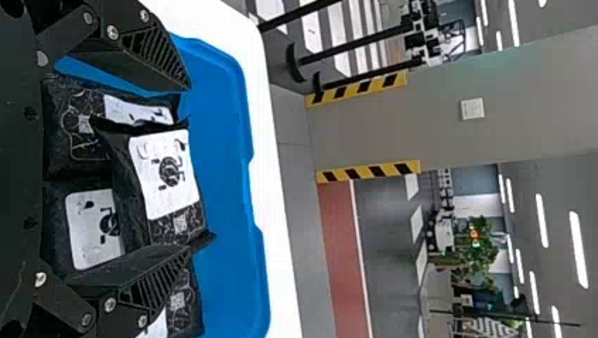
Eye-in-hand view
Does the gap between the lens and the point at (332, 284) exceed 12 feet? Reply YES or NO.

NO

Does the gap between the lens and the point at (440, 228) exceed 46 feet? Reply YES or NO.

NO

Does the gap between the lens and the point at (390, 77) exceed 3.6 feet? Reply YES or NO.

YES

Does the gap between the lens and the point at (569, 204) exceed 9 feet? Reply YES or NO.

YES

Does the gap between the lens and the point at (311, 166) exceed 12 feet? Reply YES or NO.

NO

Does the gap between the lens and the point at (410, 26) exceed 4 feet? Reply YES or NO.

YES

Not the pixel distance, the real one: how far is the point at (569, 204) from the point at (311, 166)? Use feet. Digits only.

18.1

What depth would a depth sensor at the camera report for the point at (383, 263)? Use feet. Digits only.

13.9

